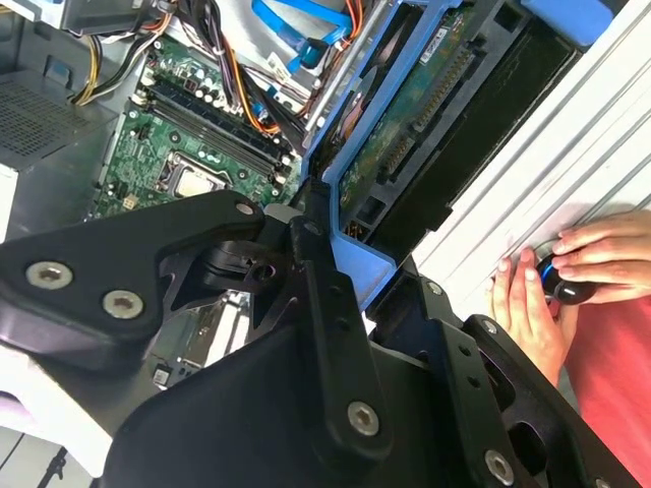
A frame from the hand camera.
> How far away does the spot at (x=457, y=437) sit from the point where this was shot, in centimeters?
I'd estimate 7.3 cm.
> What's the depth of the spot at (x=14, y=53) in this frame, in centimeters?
Roughly 37.1 cm.
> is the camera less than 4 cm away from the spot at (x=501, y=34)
Nope.
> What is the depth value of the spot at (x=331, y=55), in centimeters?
Roughly 31.3 cm from the viewpoint.
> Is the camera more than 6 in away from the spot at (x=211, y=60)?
Yep.
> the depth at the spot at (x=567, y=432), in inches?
Around 3.6 in.
